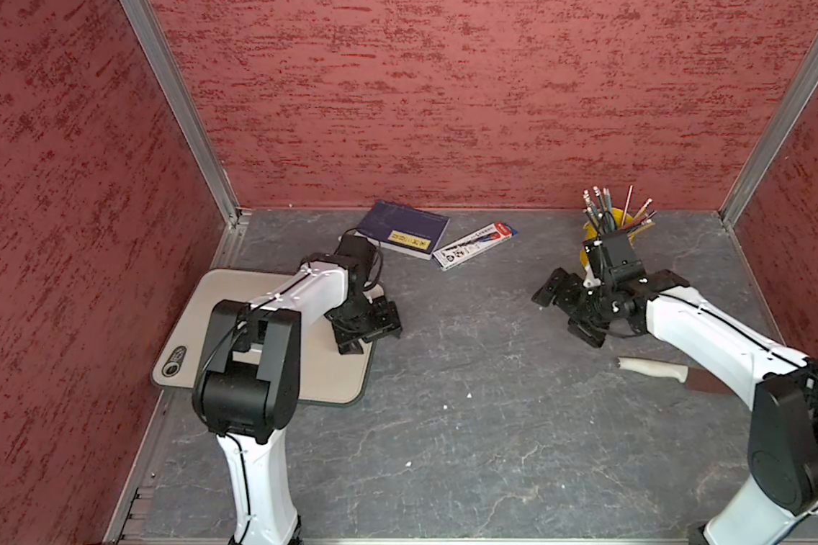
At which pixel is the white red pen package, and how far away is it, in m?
(487, 237), 1.162 m
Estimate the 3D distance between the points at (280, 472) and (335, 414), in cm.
29.3
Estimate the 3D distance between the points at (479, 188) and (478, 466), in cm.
62.0
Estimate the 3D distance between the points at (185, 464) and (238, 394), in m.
0.448
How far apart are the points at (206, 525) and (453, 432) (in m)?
0.408
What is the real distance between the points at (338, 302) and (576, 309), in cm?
36.4
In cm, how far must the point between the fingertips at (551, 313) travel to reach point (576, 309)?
11.0
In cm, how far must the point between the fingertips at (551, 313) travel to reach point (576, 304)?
11.3
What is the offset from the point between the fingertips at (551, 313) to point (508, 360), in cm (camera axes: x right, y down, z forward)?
-7.0, 9.6, 6.9
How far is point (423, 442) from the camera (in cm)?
88.9
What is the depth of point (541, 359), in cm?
98.9
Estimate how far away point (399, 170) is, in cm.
118.3
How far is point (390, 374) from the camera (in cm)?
96.7
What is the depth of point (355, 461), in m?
0.868
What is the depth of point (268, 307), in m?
0.568
